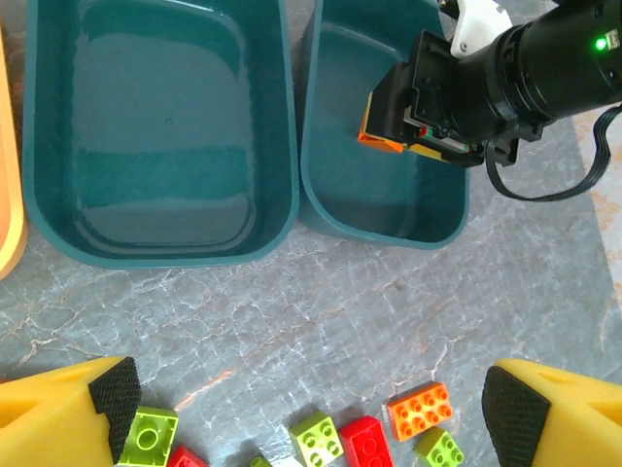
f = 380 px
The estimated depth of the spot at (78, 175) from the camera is 27.3 centimeters.
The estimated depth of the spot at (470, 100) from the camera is 23.4 centimeters.
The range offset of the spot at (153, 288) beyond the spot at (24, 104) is 7.2 centimeters.
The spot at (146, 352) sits 27.6 centimeters from the camera.
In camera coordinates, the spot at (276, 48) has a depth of 30.0 centimeters.
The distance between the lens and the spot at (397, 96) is 26.5 centimeters.
